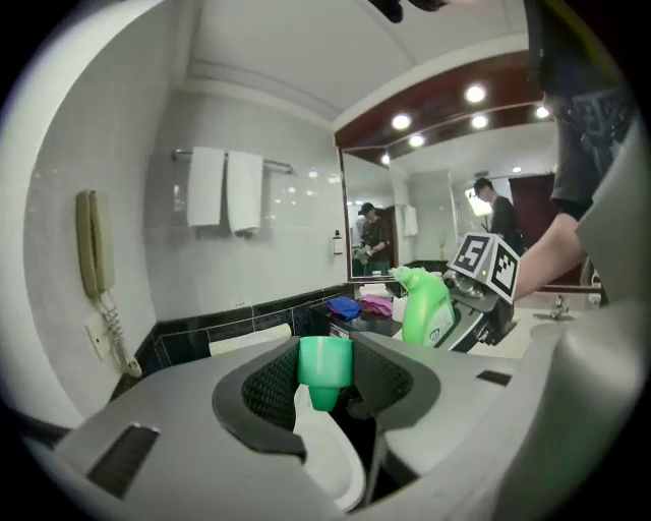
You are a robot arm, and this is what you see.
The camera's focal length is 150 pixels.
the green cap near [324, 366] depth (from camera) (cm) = 9.1
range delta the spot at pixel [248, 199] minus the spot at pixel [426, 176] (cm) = -120.3
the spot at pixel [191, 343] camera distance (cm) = 53.5
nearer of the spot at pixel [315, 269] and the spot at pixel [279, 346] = spot at pixel [279, 346]
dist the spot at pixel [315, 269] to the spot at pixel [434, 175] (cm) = 217.2
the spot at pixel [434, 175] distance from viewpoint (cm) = 172.9
